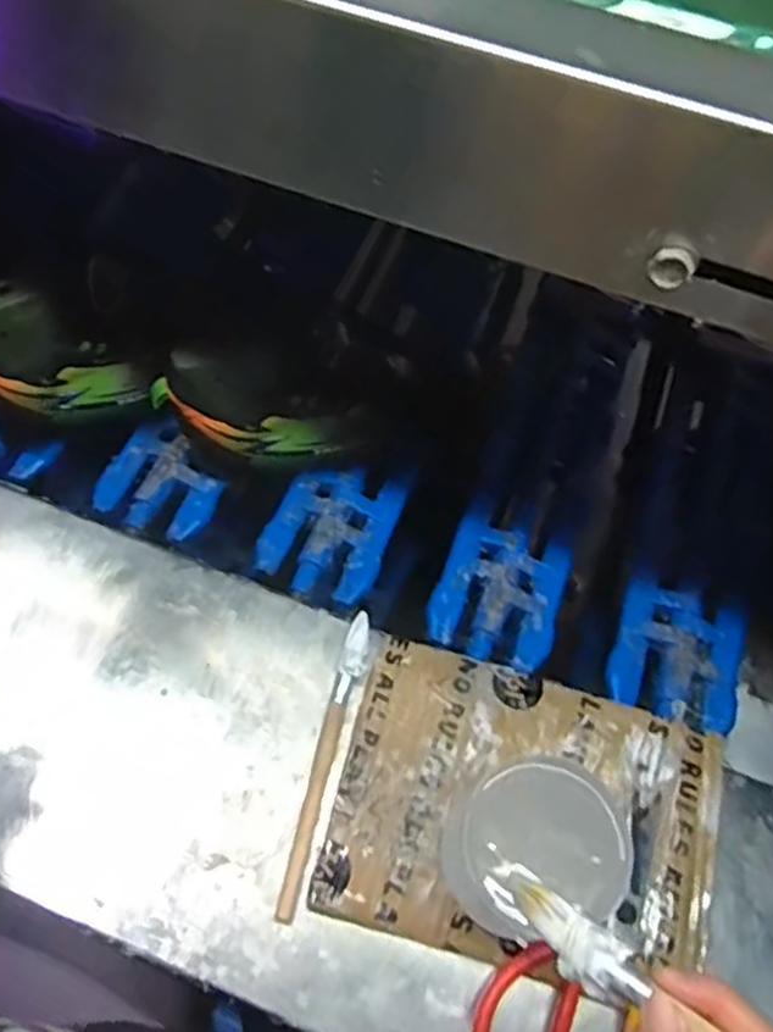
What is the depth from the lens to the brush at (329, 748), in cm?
50.7
